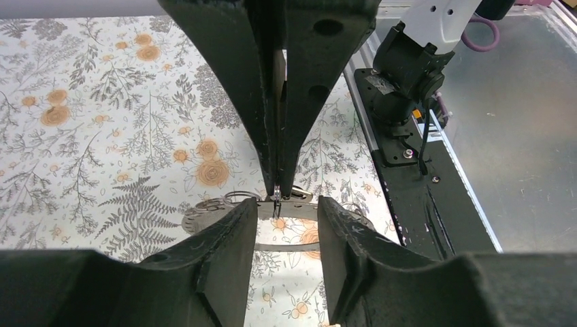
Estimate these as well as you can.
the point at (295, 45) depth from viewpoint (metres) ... 0.08
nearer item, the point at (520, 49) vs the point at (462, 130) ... point at (462, 130)
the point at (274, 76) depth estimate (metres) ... 0.10
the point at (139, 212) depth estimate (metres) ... 0.37
